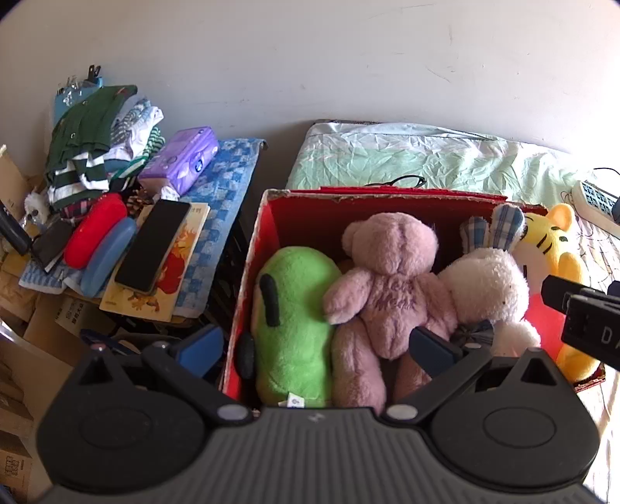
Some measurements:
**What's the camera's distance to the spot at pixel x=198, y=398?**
It's roughly 63mm from the lens.

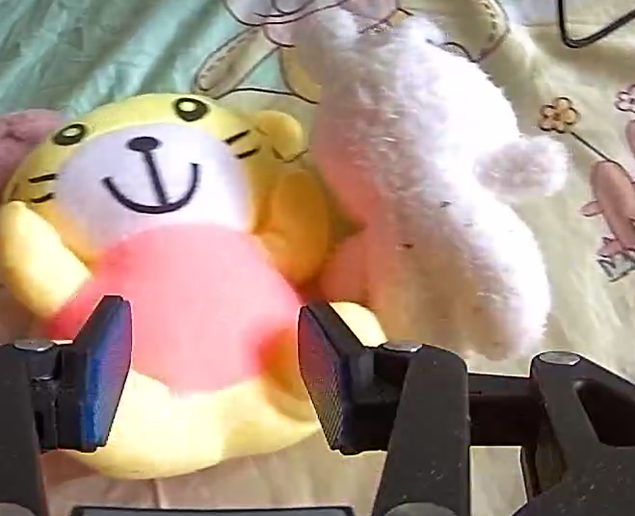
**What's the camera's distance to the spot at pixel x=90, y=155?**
It's roughly 274mm from the lens.

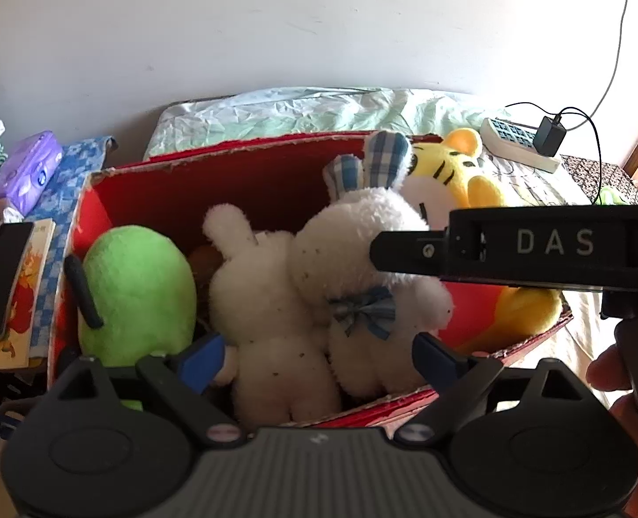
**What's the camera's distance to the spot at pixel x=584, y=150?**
It's roughly 849mm from the lens.

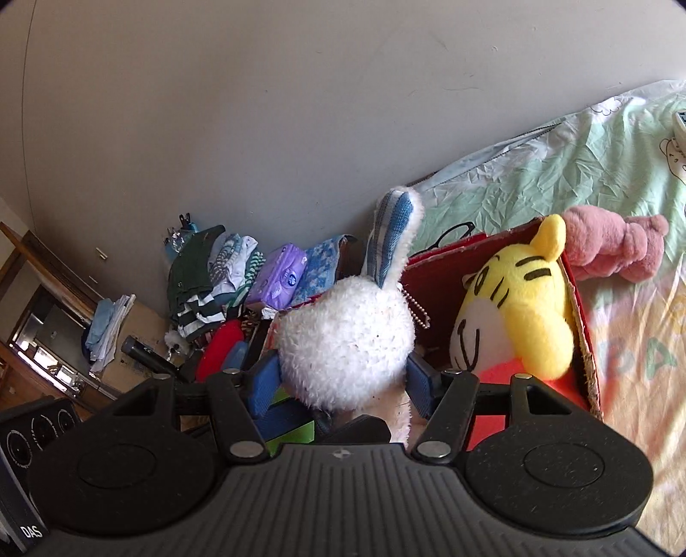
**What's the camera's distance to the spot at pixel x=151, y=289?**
It's roughly 1462mm from the lens.

